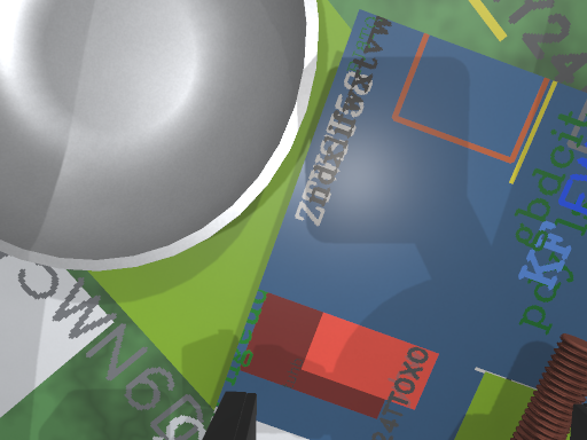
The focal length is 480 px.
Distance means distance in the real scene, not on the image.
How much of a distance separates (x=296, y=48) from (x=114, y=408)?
0.443 ft

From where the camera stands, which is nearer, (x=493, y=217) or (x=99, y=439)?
(x=493, y=217)

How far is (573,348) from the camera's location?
5.04 inches

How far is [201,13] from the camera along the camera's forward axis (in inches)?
5.70

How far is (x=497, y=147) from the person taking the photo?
136 mm

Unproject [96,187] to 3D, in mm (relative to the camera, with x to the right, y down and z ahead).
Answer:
(-61, -10, 150)

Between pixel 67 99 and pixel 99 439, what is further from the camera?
pixel 99 439

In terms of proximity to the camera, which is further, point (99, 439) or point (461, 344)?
point (99, 439)

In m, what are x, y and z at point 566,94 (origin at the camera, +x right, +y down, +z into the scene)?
(0.075, -0.035, 0.134)

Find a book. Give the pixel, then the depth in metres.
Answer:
(422,250), 0.142 metres

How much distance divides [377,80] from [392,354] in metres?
0.081

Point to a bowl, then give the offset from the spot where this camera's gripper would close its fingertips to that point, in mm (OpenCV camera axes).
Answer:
(143,122), offset (-74, -78, 39)

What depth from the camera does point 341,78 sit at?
135 millimetres

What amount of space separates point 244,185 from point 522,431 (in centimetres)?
10.2

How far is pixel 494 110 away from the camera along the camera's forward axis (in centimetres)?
13.5

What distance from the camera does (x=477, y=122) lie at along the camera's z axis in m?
0.136

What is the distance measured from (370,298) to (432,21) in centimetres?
8.6

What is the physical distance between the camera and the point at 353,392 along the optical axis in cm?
14.9

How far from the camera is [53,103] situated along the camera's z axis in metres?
0.151
